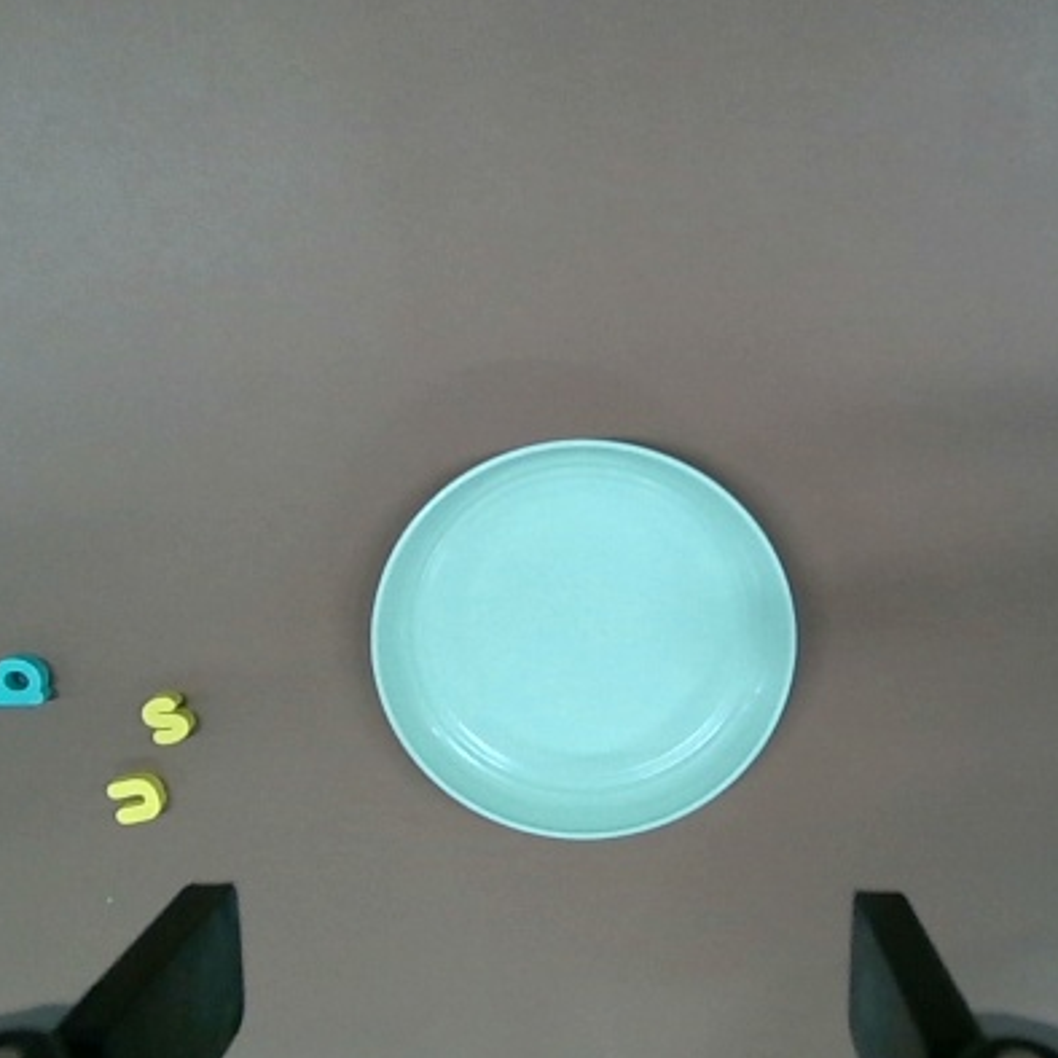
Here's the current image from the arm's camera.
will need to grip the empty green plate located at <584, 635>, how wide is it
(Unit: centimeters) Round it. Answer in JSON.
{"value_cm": 20}
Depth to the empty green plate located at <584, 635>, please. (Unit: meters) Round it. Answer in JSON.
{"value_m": 0.51}
